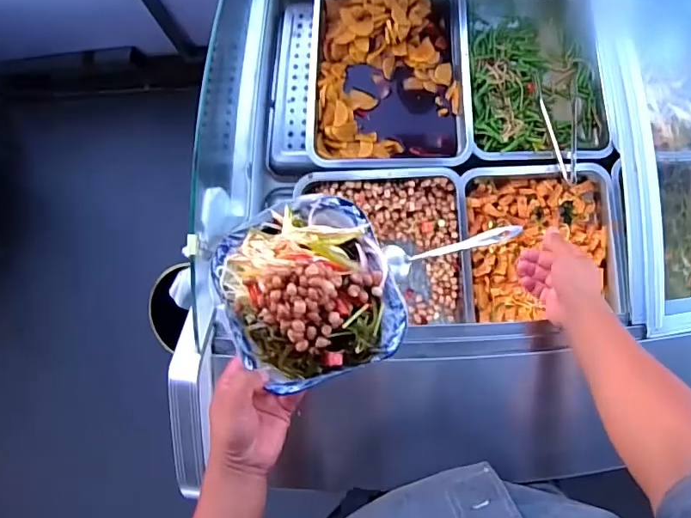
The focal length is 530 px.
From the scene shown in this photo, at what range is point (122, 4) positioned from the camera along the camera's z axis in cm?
147.4

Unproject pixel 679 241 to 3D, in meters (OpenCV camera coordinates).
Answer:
(0.605, -0.013, 0.832)

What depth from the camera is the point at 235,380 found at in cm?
53.4

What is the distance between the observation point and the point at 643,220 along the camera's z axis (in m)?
0.664

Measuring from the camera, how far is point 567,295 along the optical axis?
0.613 metres

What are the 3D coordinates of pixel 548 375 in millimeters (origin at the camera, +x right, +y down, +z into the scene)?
(297, 185, 749)

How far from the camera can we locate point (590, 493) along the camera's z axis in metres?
0.712

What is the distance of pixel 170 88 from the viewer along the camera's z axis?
1.651 metres

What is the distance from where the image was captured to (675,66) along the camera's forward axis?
874 mm

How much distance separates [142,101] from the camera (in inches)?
63.33

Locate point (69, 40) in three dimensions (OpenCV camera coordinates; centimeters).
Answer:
(-101.1, -69.7, 156.7)

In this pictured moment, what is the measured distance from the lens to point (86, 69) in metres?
1.619
